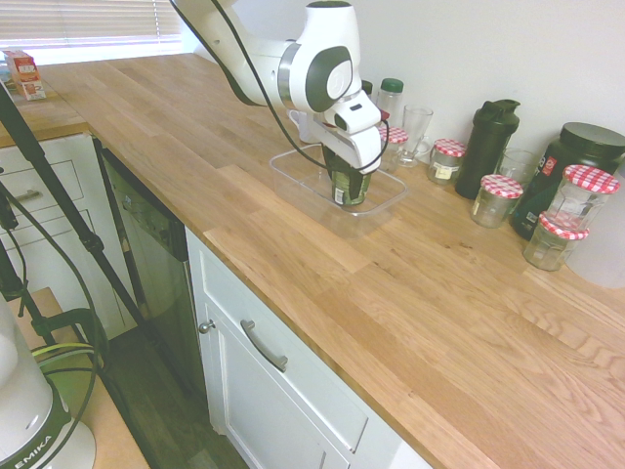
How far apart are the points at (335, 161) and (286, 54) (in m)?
0.296
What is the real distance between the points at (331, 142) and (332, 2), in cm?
23.7
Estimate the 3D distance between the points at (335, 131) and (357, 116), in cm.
8.6
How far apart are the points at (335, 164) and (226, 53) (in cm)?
33.8
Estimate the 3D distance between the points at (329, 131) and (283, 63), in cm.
20.2
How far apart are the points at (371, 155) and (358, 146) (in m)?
0.032
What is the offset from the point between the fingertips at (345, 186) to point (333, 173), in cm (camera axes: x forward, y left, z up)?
0.8, 2.4, 2.8
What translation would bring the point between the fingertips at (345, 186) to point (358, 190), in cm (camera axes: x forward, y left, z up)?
-3.8, -2.4, -1.3
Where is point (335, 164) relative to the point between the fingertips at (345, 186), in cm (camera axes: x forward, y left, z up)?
-0.4, 2.1, 4.4
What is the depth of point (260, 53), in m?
0.539
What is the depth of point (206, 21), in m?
0.446
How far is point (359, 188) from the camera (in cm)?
75.4
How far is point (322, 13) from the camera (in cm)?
52.8
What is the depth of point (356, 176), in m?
0.720
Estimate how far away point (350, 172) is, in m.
0.719
